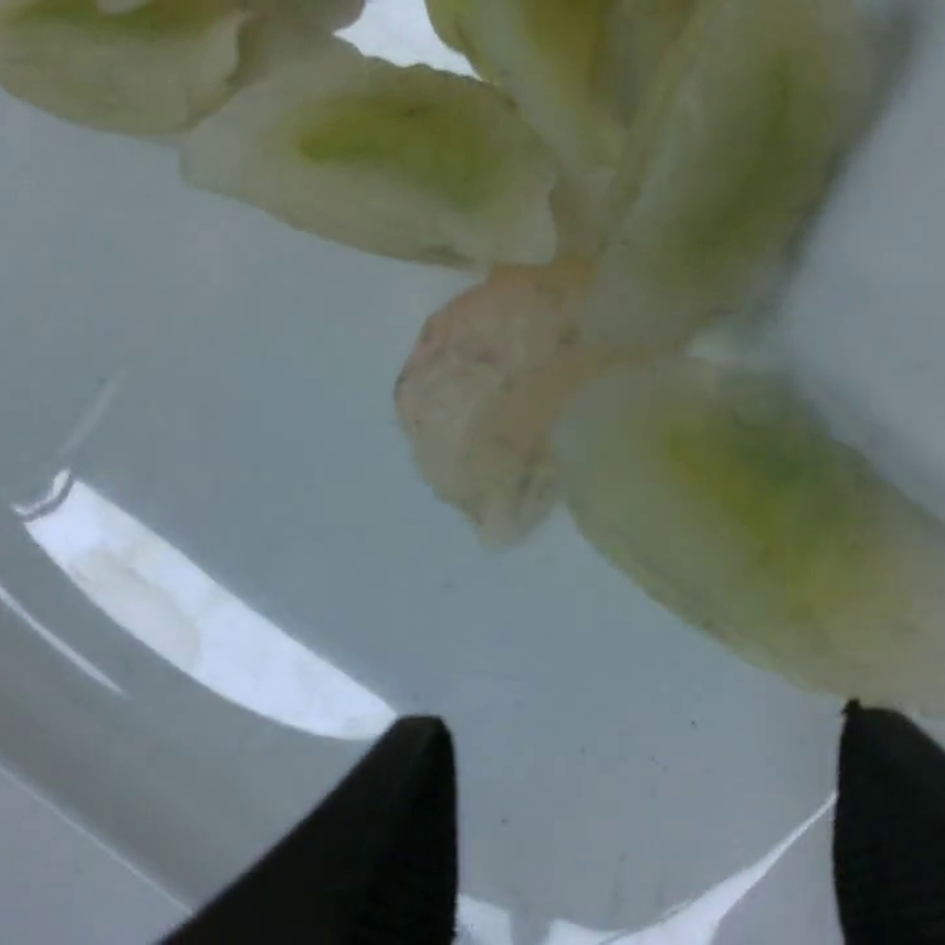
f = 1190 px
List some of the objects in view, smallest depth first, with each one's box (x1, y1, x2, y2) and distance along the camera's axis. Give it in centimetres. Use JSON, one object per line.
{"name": "pale green dumpling", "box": [427, 0, 625, 249], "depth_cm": 14.5}
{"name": "pale green dumpling", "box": [583, 0, 874, 352], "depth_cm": 14.7}
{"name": "pale green dumpling", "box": [182, 41, 556, 265], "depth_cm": 16.5}

